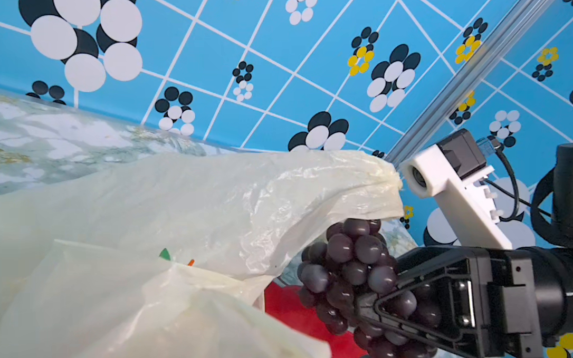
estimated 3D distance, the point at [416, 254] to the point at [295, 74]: 44 cm
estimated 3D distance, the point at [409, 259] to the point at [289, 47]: 44 cm
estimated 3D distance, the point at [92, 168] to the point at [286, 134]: 41 cm
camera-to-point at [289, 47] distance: 63 cm
